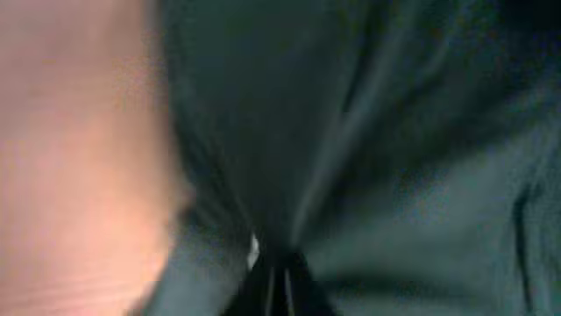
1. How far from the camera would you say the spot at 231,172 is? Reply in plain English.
The camera is separated from the spot at 231,172 by 7.6 in.
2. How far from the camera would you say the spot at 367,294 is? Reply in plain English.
The camera is separated from the spot at 367,294 by 8.5 in.
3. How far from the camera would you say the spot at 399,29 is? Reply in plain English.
The camera is separated from the spot at 399,29 by 8.2 in.
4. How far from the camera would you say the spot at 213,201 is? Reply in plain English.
The camera is separated from the spot at 213,201 by 7.5 in.
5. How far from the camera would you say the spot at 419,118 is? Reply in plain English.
The camera is separated from the spot at 419,118 by 8.6 in.
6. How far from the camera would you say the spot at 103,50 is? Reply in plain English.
The camera is separated from the spot at 103,50 by 7.0 in.
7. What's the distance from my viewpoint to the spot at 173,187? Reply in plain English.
The camera sees the spot at 173,187 at a depth of 7.4 in.
